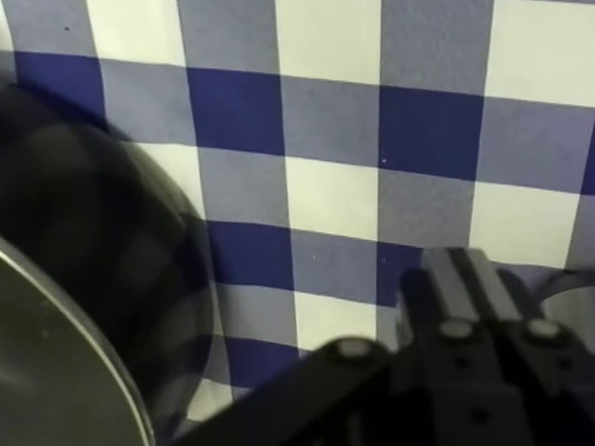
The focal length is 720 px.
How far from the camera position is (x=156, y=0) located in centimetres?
31.2

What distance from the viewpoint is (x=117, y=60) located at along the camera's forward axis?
334 millimetres

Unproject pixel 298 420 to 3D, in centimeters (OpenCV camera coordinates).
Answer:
(0.0, 2.8, 10.2)

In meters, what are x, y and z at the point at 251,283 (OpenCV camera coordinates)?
(-0.025, 0.033, 0.393)

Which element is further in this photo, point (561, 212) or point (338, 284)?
point (338, 284)

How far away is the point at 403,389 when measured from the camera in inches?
4.76

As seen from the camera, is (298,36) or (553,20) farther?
(298,36)

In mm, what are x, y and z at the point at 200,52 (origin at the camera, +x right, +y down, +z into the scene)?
(-43, -76, 320)

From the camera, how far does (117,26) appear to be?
0.325 m

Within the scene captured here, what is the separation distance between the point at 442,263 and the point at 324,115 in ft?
0.563

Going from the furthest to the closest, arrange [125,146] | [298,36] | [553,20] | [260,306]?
1. [260,306]
2. [125,146]
3. [298,36]
4. [553,20]

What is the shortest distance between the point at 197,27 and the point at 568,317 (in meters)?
0.205

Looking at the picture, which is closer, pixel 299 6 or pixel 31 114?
pixel 299 6

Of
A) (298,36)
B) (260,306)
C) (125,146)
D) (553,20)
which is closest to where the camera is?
(553,20)

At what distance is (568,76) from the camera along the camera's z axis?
0.281 metres

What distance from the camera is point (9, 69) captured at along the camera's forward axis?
35.4 cm

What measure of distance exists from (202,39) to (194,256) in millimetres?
112

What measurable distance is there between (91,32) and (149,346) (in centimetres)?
14.5

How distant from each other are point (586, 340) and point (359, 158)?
0.126 metres

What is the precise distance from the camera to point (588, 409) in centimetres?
10.0

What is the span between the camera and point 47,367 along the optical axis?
0.977 ft

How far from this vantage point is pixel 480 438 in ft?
0.303

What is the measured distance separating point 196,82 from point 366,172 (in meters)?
0.088
